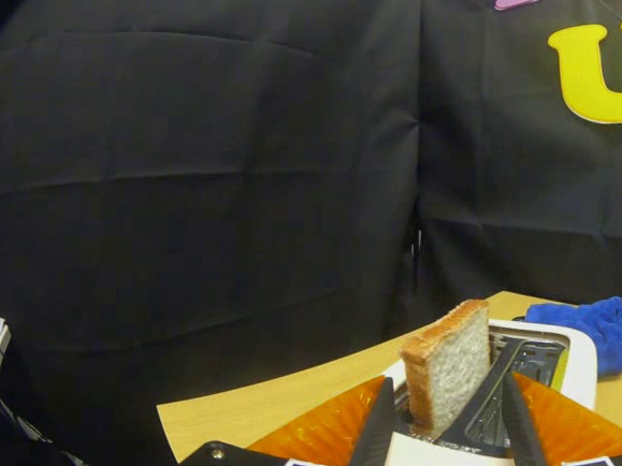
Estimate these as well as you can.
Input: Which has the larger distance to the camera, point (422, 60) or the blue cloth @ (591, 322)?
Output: Point (422, 60).
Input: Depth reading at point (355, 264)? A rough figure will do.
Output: 906 mm.
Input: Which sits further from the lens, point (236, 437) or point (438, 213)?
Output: Point (438, 213).
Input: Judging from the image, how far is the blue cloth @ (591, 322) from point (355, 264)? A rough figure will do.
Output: 617 mm.
